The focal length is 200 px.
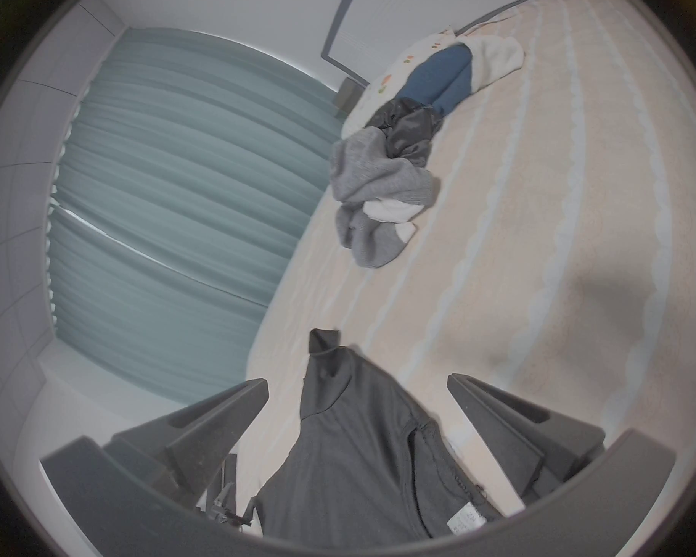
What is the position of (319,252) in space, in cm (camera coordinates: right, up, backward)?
(-9.2, 8.4, -62.6)

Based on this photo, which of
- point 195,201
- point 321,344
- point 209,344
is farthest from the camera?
point 209,344

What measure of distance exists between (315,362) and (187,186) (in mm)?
1510

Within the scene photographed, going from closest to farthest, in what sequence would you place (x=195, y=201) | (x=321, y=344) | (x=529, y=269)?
(x=529, y=269) < (x=321, y=344) < (x=195, y=201)

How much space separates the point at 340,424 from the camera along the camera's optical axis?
20.9cm

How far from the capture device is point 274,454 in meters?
0.341

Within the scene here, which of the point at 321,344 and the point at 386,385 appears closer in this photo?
the point at 386,385

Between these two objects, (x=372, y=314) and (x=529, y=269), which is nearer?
(x=529, y=269)

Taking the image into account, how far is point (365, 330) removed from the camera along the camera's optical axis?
0.260 metres

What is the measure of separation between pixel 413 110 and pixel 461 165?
6.99 inches

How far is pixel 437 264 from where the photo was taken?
0.200 meters

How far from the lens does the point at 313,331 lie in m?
0.312

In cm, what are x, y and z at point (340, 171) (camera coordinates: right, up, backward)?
(-1.3, 18.8, -32.3)

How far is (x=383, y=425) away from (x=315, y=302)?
1.129 feet

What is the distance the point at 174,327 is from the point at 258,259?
991mm

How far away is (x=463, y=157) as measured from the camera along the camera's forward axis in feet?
0.702

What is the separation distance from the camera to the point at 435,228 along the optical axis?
0.221 metres

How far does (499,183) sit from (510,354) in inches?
6.47

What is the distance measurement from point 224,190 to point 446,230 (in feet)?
4.787

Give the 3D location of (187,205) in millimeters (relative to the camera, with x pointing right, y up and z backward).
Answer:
(-1116, 509, -1097)

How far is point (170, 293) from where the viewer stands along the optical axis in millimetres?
1237

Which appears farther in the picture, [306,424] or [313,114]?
[313,114]

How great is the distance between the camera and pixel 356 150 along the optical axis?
0.284 meters
